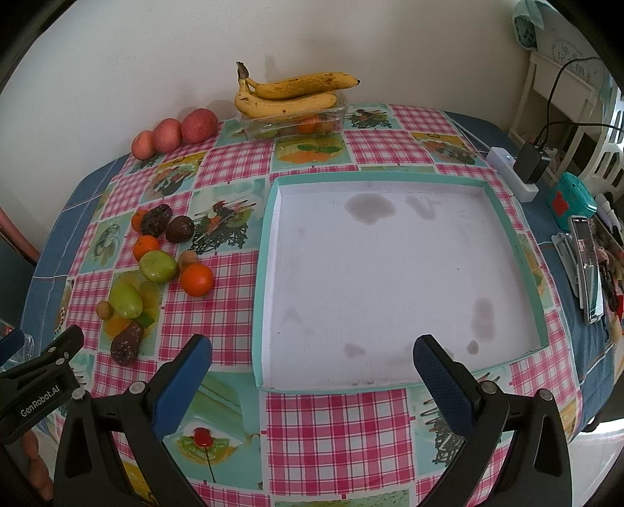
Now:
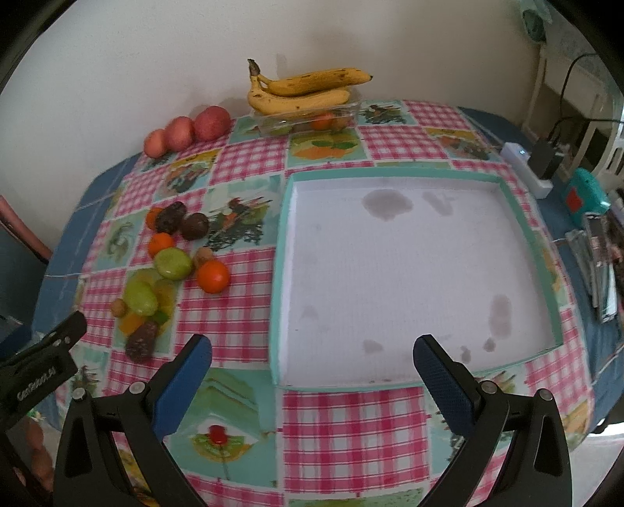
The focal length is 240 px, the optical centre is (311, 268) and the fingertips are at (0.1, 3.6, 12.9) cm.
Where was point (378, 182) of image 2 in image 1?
[362, 186]
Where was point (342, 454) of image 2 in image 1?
[327, 456]
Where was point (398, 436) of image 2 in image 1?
[383, 438]
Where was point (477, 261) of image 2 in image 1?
[460, 264]
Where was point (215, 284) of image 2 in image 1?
[199, 287]
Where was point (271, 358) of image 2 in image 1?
[254, 361]
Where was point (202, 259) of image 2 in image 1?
[187, 262]
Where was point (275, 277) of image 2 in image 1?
[258, 280]
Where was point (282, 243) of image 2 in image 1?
[266, 246]
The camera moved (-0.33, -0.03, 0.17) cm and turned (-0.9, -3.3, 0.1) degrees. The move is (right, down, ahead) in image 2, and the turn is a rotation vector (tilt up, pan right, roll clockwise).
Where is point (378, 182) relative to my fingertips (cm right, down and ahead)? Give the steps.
Same point in image 1: (362, 186)
Lens distortion: small
Corrected for the turn = (362, 186) rotated by (0.9, 3.3, -0.1) degrees = (377, 180)
Parallax in y = 180 - 182 = -2 px, too small to triangulate
Estimated depth: about 27.4 cm
Right of the camera: about 8.3 cm
Down from the camera: about -10.5 cm
Offset = (right, down, depth) - fingertips = (8.3, -10.5, 27.4) - (0.1, 3.6, 12.9) = (8.2, -14.1, 14.5) cm
If I closed now, would that point be between the fingertips? no
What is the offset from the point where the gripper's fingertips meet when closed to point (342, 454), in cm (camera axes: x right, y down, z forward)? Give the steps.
Same point in image 1: (327, 456)
Lens distortion: too large to triangulate
Estimated depth: about 15.3 cm
Right of the camera: about 2.6 cm
Down from the camera: about 15.5 cm
Offset = (right, down, depth) - fingertips = (2.6, 15.5, 15.3) - (0.1, 3.6, 12.9) = (2.5, 11.9, 2.4) cm
If I closed now, would that point be between the fingertips? no
